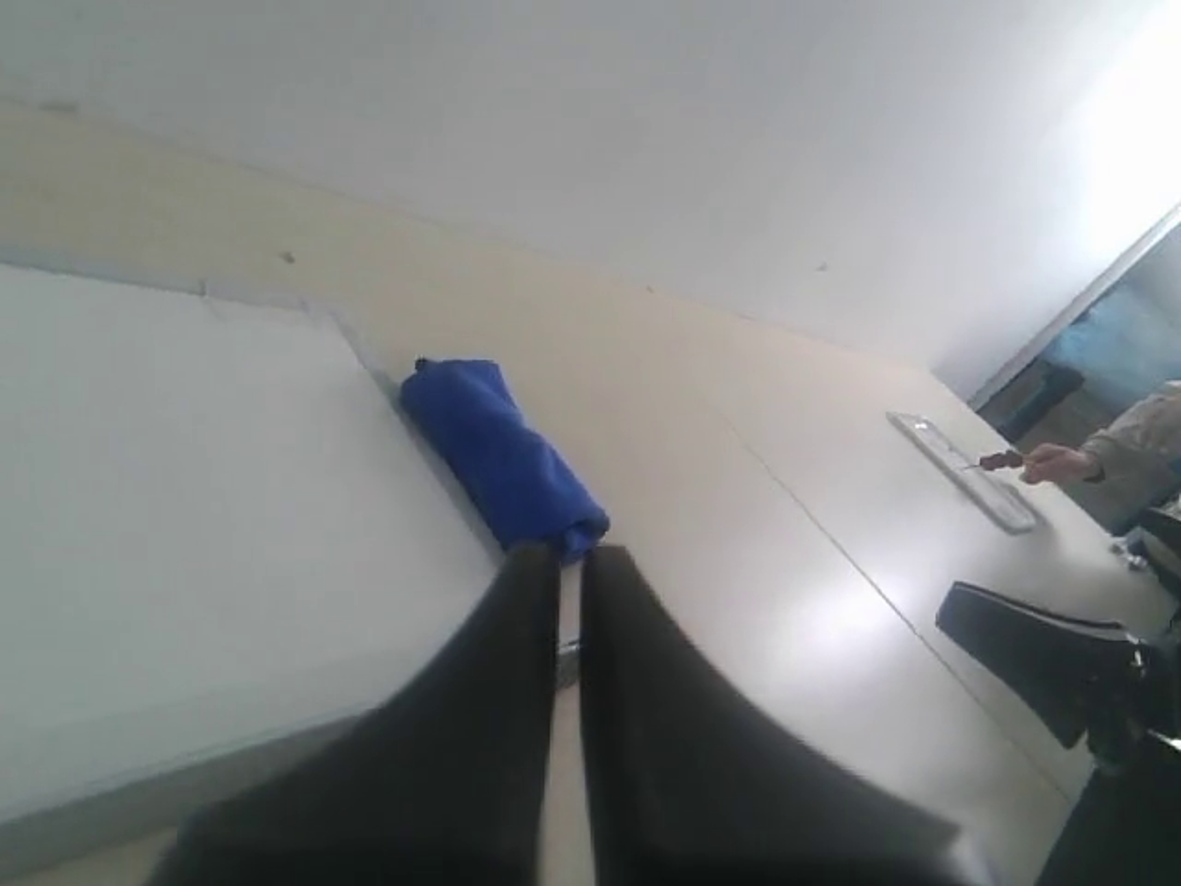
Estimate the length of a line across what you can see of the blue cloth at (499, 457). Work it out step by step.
Physical size ≈ 5.4 cm
Edges: (462, 485), (535, 432)
Size in the image = √((535 − 462)² + (485 − 432)²) = 90 px
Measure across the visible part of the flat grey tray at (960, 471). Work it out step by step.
Physical size ≈ 21.8 cm
Edges: (909, 413), (1030, 529)
Size in the image = √((1030 − 909)² + (529 − 413)²) = 168 px
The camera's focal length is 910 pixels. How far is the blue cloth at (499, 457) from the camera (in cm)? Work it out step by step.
Distance = focal length × physical size / size in the image = 910 × 5.4 / 90 = 54.6 cm
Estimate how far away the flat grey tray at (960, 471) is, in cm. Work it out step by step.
Distance = focal length × physical size / size in the image = 910 × 21.8 / 168 = 118.1 cm
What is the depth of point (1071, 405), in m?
2.018
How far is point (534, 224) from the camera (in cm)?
88.0
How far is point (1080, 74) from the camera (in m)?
1.199
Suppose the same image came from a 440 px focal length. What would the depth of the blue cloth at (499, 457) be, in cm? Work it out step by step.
Distance = focal length × physical size / size in the image = 440 × 5.4 / 90 = 26.4 cm
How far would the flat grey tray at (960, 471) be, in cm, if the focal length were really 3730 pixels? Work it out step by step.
Distance = focal length × physical size / size in the image = 3730 × 21.8 / 168 = 484.0 cm
